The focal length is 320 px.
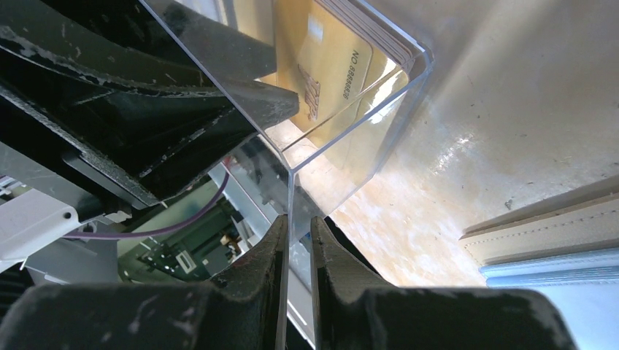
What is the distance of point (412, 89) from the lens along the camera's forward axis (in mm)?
110

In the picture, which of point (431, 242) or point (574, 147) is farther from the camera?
point (431, 242)

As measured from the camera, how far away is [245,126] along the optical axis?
5.95 inches

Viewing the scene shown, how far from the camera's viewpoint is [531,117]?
0.089 meters

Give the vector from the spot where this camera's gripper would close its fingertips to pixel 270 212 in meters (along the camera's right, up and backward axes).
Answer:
(-0.052, -0.030, -0.301)

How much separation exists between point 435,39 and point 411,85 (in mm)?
16

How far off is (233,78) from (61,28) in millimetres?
61

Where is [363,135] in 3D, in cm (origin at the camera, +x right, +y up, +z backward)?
(2.3, 1.8, -13.6)

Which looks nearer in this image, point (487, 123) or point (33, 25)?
point (33, 25)

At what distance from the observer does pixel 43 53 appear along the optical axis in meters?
0.077

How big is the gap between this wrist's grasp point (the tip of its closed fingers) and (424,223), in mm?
69

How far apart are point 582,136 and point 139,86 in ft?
0.415

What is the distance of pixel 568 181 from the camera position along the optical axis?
0.299ft

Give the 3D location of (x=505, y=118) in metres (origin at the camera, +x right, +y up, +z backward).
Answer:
(0.060, 0.018, -0.095)

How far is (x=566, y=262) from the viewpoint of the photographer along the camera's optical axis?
98 mm

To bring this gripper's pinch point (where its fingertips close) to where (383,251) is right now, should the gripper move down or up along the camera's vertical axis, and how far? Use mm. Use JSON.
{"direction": "down", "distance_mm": 36}

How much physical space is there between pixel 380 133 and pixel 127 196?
110 millimetres

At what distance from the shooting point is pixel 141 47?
0.425 ft

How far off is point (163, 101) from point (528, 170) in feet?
0.422

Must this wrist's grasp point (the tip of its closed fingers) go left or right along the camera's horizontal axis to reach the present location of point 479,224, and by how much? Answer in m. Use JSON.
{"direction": "right", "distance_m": 0.076}

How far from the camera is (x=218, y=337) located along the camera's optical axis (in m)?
0.040

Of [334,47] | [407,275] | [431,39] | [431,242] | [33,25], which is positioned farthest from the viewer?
[407,275]

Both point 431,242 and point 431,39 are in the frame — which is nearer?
point 431,39

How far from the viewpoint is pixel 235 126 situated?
14.8cm

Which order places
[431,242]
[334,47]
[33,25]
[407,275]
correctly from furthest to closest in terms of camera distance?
[407,275]
[431,242]
[334,47]
[33,25]

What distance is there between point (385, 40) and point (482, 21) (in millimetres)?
30

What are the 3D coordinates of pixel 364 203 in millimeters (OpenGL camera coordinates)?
(37, -18, -216)
